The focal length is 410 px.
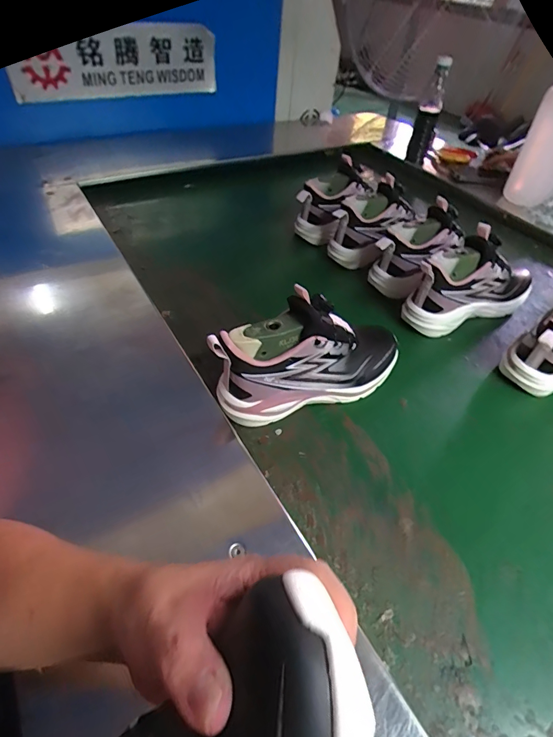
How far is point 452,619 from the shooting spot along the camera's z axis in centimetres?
36.5

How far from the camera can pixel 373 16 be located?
1.14 metres

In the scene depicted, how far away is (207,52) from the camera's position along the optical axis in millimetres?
931

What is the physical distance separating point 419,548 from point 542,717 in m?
0.14

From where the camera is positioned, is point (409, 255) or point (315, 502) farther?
point (409, 255)

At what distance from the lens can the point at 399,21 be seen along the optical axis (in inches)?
45.71

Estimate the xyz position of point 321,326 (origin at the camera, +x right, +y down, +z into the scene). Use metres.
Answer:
(0.049, -0.045, 0.447)

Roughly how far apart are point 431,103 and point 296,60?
0.37 metres

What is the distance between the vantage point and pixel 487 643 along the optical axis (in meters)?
0.35

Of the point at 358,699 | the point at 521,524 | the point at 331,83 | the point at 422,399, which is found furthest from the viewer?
the point at 331,83

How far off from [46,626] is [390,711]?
242 mm

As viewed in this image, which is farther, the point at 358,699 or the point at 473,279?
the point at 473,279

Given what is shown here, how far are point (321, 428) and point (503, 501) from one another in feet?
0.69

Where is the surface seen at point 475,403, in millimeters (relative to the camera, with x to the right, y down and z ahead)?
(264, 47, 544)

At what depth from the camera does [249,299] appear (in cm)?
72.8

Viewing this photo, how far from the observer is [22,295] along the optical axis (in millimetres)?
1190

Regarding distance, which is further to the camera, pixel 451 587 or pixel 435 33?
pixel 435 33

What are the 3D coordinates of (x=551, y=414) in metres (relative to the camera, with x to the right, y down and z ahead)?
(0.361, 0.060, 0.540)

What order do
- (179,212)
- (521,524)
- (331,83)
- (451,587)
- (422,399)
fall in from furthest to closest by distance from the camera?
1. (331,83)
2. (179,212)
3. (422,399)
4. (521,524)
5. (451,587)

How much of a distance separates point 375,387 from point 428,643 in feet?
0.92

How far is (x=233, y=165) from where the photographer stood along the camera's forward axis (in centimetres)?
99.4

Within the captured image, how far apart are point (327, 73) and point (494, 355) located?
0.94m

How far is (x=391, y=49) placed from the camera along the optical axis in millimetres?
1207
